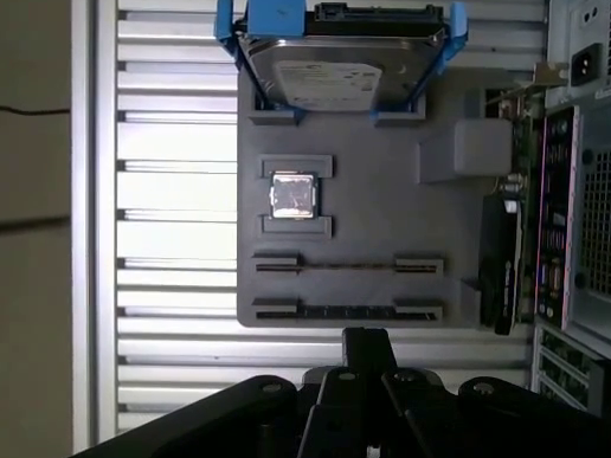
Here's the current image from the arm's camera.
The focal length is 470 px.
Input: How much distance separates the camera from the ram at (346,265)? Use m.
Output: 0.37 metres
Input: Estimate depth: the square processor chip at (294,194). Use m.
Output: 0.36 metres
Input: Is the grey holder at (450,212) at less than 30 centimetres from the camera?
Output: no
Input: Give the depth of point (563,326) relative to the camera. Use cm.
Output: 32 centimetres
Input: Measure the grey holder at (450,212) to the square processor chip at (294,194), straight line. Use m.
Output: 0.12 metres
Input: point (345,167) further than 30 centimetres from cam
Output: yes
